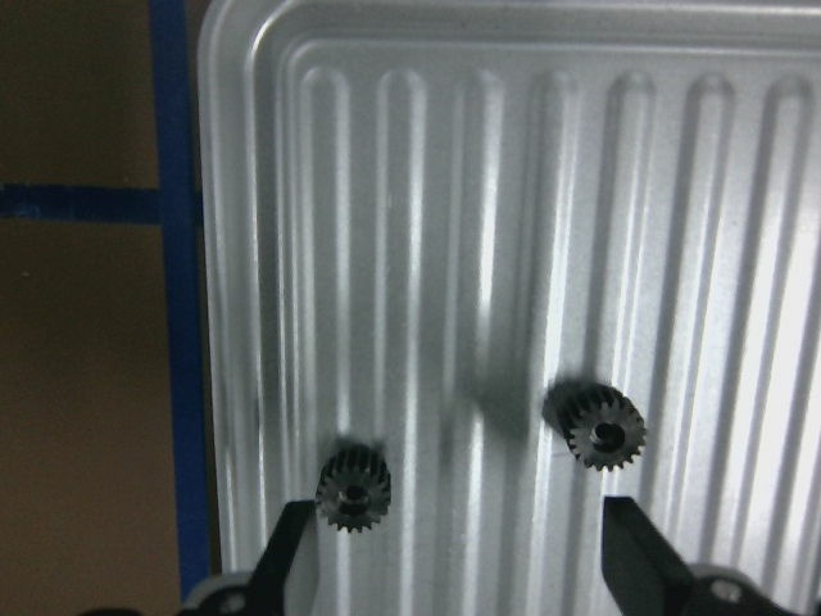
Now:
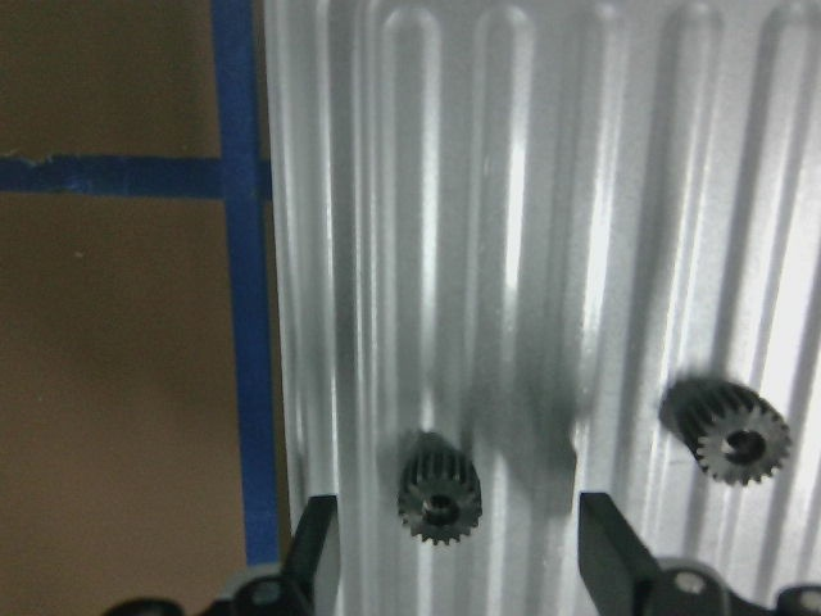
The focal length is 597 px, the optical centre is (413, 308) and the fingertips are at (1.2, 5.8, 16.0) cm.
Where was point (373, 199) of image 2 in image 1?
[294, 226]
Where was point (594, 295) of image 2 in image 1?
[484, 310]
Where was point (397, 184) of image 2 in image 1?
[314, 213]
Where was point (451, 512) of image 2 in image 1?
[363, 502]
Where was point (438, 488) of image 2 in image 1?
[351, 480]
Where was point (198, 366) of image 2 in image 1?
[135, 373]
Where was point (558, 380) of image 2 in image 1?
[457, 383]
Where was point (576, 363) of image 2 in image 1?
[471, 369]
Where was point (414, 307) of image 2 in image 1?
[331, 320]
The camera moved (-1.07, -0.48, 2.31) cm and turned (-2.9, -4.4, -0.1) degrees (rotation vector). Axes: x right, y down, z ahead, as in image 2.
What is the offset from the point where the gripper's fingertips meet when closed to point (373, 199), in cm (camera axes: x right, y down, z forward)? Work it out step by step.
Match in image 1: (294, 226)
Lens distortion: small
With the camera's turn undone = (294, 226) rotated by (2.9, 4.4, 0.1) degrees = (340, 196)
Shift in x = 340 - 373 = -33 px
Pixels from centre = 340 - 413 = -73 px
Depth = (focal length * move right - pixels from centre * move ahead) / shift = (597 * (-1.07) - (-73) * 2.31) / (-33) = (-638.79 - (-168.63)) / (-33) = -470.16 / (-33) = 14.2 cm
Right of the camera = (x - centre x) * depth / focal length = (373 - 413) * 14.2 / 597 = -1.0 cm
Down from the camera = (y - centre y) * depth / focal length = (199 - 308) * 14.2 / 597 = -2.6 cm
Offset = (right, down, depth) - fingertips = (-1.0, -2.6, 14.2) - (1.2, 5.8, 16.0) = (-2.2, -8.4, -1.8) cm
Would closing now pinch that exact spot? no
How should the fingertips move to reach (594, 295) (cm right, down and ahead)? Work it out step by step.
Match in image 1: (484, 310)
Lens distortion: small
With the camera's turn undone = (484, 310) rotated by (2.9, 4.4, 0.1) degrees = (531, 280)
Shift in x = 531 - 594 = -63 px
Pixels from centre = 531 - 413 = 118 px
Depth = (focal length * move right - pixels from centre * move ahead) / shift = (597 * (-1.07) - 118 * 2.31) / (-63) = (-638.79 - 272.58) / (-63) = -911.37 / (-63) = 14.5 cm
Right of the camera = (x - centre x) * depth / focal length = (594 - 413) * 14.5 / 597 = 4.4 cm
Down from the camera = (y - centre y) * depth / focal length = (295 - 308) * 14.5 / 597 = -0.3 cm
Offset = (right, down, depth) - fingertips = (4.4, -0.3, 14.5) - (1.2, 5.8, 16.0) = (3.2, -6.1, -1.5) cm
Would closing now pinch that exact spot? no
